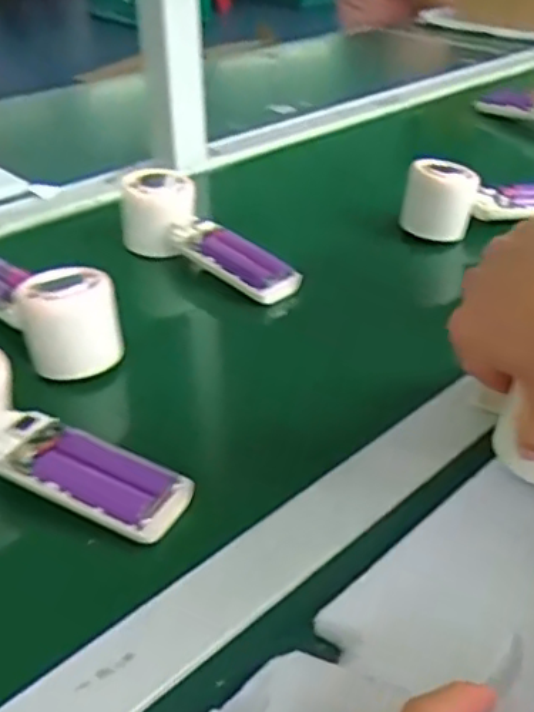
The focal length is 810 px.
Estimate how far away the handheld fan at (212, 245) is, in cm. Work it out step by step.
Edge pixels: (119, 202), (301, 275)
True size ≈ 15.2 cm
Size in pixels = √((301 − 119)² + (275 − 202)²) = 196 px
Depth = focal length × true size ÷ size in pixels = 810 × 15.2 ÷ 196 = 62.8 cm
